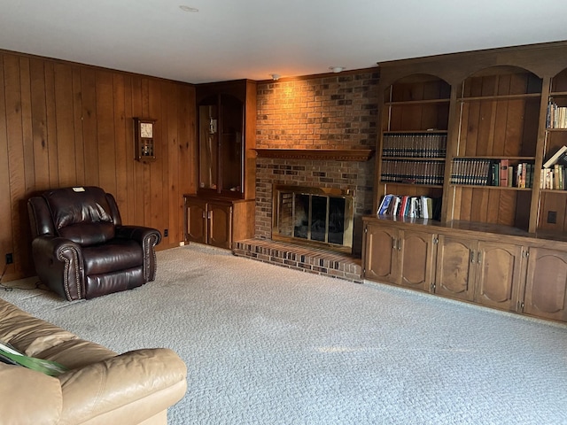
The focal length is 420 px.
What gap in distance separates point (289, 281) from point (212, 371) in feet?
6.81

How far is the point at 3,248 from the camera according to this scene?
446 centimetres

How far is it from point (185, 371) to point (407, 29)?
297 cm

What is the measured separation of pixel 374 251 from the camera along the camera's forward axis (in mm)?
4570

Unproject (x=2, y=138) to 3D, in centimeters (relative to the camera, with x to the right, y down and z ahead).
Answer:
(-288, -76, 434)

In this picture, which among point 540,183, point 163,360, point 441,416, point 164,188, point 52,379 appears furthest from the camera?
point 164,188

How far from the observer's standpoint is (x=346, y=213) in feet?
17.1

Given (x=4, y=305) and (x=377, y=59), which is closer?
(x=4, y=305)

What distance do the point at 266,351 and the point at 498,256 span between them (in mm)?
2282

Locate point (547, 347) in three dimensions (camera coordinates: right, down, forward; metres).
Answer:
(2.00, 1.02, 3.21)

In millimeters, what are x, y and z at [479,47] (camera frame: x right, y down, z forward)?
(1775, -1495, 3832)

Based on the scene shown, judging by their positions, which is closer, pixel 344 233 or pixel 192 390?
pixel 192 390

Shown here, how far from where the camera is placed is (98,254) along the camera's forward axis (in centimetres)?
397

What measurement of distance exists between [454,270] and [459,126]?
4.93 ft

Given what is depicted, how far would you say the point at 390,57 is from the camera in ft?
14.1

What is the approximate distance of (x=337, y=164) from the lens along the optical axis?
5270 millimetres

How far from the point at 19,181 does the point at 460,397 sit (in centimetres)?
457

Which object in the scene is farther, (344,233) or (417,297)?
(344,233)

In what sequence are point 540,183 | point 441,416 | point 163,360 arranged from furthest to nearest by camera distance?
point 540,183, point 441,416, point 163,360

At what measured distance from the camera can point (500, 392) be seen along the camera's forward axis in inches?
101

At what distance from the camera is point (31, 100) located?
14.8 feet

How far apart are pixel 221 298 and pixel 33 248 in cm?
190

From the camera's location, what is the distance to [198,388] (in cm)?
252
